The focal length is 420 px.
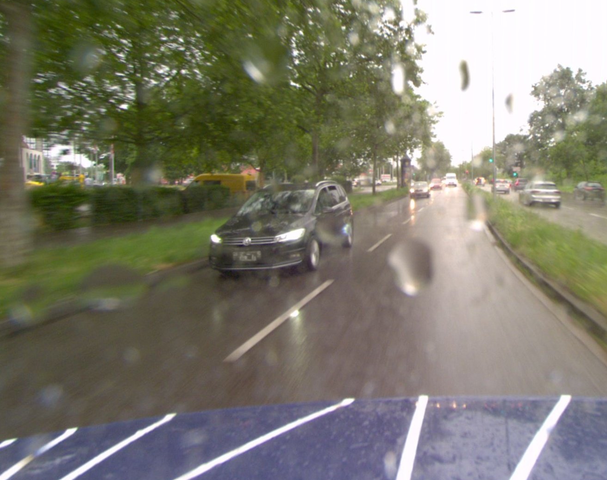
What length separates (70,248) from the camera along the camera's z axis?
14907 mm

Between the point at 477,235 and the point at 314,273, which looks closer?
the point at 314,273

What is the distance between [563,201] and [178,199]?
19805 mm

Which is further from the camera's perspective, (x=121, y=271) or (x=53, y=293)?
(x=121, y=271)

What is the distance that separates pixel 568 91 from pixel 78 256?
243 ft

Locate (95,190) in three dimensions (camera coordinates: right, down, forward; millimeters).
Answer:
(-8160, -2221, 20714)

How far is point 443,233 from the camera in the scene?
12.6m

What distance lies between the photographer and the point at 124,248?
13279 millimetres

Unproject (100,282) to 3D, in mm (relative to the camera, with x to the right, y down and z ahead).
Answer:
(-2984, 600, 7975)

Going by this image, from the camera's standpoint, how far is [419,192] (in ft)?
119

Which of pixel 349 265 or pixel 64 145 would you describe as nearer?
pixel 349 265

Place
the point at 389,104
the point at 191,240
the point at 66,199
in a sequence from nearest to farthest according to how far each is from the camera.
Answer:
the point at 191,240
the point at 66,199
the point at 389,104

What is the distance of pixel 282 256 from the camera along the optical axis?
748 centimetres

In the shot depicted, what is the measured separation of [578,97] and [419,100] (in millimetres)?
51184

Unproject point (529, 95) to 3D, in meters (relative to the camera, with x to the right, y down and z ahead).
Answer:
(41.30, -26.36, 67.72)

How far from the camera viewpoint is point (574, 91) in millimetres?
59218

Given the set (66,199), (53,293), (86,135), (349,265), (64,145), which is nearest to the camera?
(53,293)

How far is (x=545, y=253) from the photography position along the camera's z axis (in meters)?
6.70

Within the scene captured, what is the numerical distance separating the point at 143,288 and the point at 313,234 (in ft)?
9.10

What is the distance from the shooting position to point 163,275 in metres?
8.76

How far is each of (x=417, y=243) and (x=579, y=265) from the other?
21.8 feet

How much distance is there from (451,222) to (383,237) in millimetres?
4613

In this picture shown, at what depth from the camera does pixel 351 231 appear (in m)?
10.7
